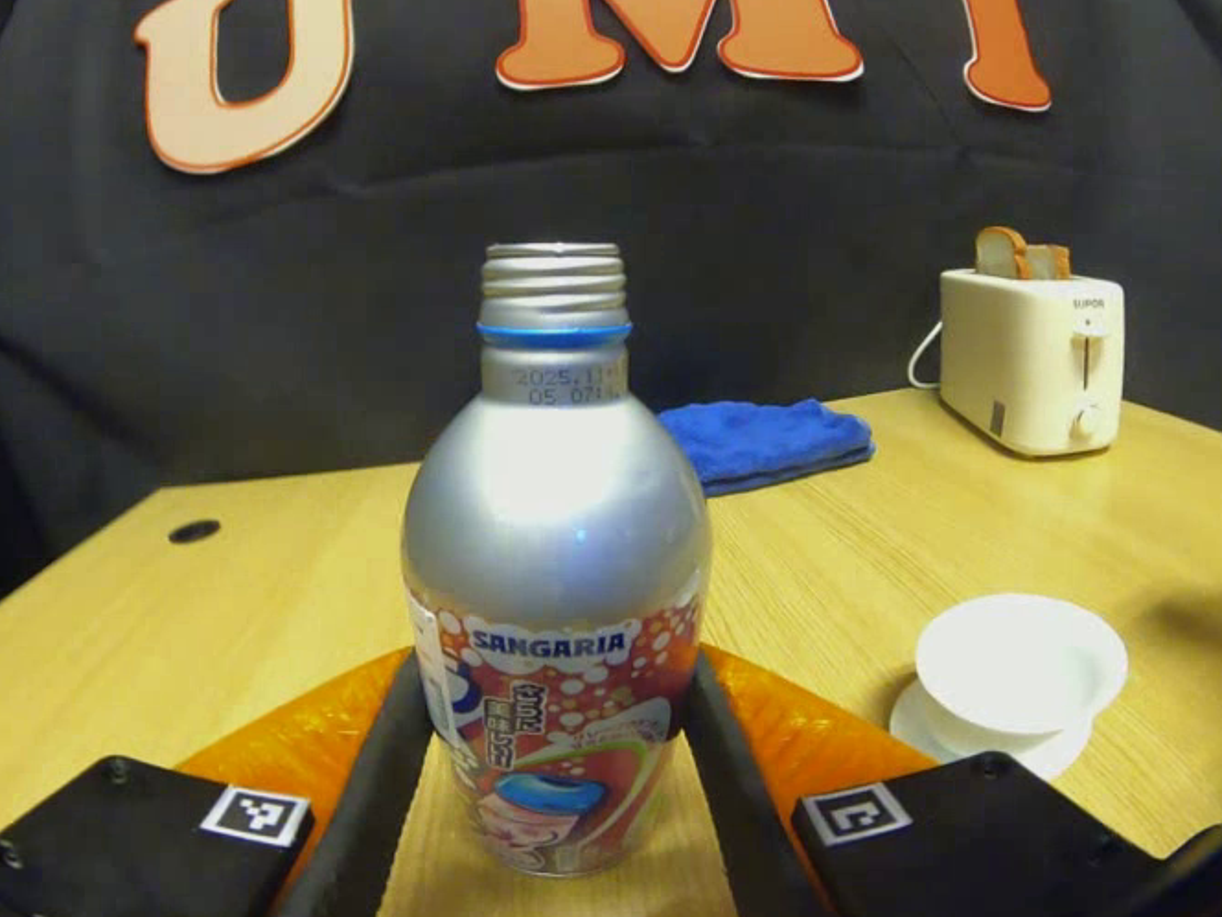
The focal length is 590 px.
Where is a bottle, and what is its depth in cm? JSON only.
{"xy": [554, 562], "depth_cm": 9.0}
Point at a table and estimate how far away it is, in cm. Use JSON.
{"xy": [249, 617], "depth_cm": 34.2}
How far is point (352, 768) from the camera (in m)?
0.083
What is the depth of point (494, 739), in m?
0.102
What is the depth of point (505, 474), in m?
0.096
